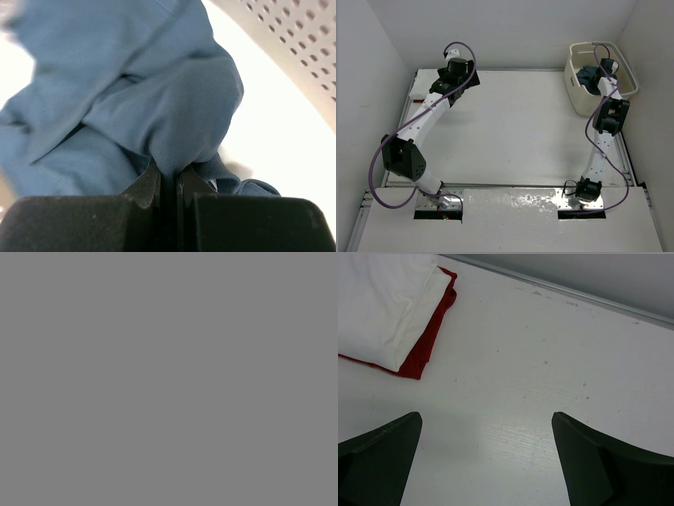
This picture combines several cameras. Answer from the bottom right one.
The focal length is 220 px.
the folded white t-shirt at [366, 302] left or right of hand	left
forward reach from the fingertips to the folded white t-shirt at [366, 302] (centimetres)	23.1
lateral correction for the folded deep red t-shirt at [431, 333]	left
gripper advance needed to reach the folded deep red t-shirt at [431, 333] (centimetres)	24.7
